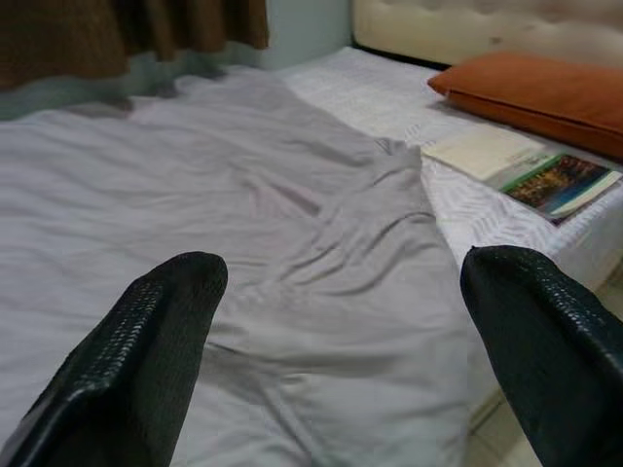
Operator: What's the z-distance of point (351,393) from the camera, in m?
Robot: 0.339 meters
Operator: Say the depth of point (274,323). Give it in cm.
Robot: 36.6 centimeters
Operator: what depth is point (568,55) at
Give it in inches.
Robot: 34.5 inches
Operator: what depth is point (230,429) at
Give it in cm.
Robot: 34.1 centimeters
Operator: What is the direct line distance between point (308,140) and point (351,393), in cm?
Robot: 52.9 centimeters
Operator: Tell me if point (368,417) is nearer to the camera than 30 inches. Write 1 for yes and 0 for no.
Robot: 1
